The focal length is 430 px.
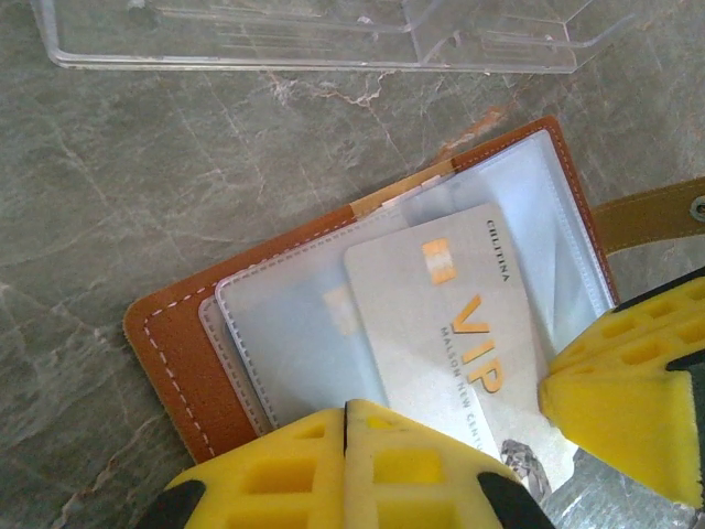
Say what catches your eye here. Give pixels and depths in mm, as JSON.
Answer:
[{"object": "tabletop", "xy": [132, 187], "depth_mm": 88}, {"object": "open card holder", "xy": [176, 352], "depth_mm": 84}]

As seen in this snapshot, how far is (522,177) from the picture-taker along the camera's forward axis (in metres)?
0.142

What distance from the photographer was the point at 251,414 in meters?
0.089

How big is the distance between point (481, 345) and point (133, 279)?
0.287 feet

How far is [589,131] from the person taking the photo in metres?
0.191

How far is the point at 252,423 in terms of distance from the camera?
3.51 inches

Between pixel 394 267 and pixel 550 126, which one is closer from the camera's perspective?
pixel 394 267

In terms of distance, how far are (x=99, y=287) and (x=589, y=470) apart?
169mm

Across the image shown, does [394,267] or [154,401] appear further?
[394,267]

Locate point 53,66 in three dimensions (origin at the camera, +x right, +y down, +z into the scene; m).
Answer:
(-0.057, -0.039, 0.083)

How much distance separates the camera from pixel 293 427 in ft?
0.259

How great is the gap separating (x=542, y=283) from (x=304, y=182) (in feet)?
0.274

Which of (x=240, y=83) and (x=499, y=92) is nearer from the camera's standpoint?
(x=240, y=83)

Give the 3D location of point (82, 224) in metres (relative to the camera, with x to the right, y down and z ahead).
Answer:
(-0.051, -0.008, 0.082)

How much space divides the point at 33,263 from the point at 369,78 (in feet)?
0.317

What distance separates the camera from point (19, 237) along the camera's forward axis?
77 mm

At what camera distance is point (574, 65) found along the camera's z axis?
19.1cm

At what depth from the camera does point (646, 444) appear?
0.340 feet
